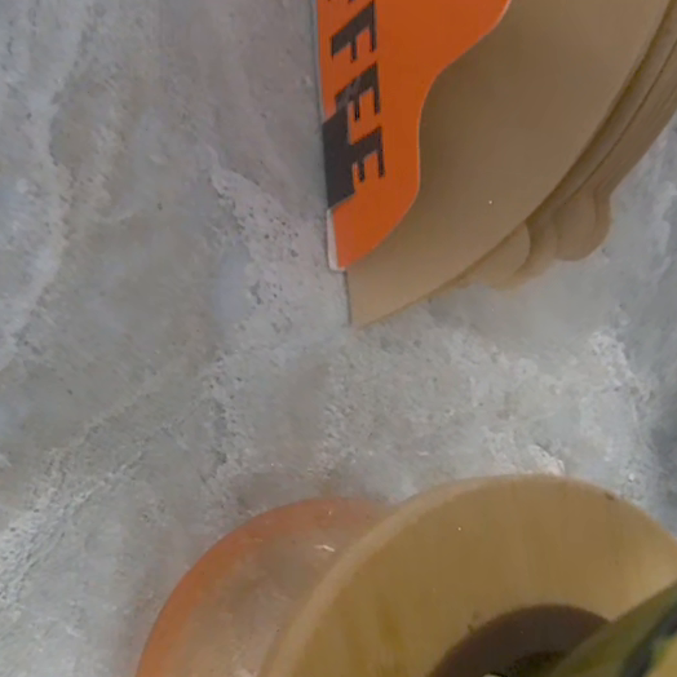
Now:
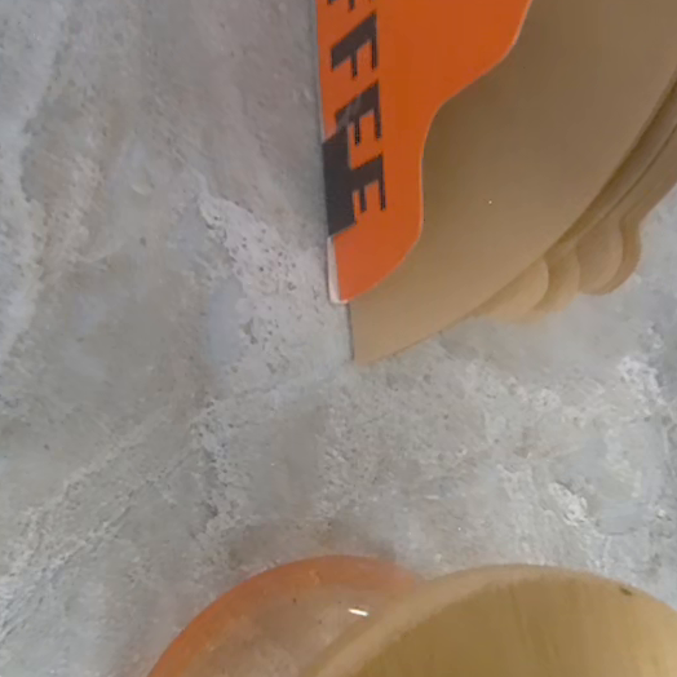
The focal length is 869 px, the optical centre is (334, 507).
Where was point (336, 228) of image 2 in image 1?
[335, 200]
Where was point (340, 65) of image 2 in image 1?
[340, 51]
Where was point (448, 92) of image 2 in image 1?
[444, 62]
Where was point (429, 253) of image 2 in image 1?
[421, 222]
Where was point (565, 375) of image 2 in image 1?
[542, 345]
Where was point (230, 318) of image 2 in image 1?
[238, 280]
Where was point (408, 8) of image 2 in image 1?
out of view
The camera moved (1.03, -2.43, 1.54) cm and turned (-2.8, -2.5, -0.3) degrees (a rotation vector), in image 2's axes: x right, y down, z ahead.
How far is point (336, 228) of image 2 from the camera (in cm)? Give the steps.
Same point in image 1: (335, 200)
Lens distortion: small, but non-square pixels can throw off triangulation
Depth by eye ≈ 21.4 cm
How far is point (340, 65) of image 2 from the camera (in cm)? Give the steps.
Same point in image 1: (340, 51)
Lens distortion: small, but non-square pixels can throw off triangulation
Depth by eye ≈ 20.4 cm
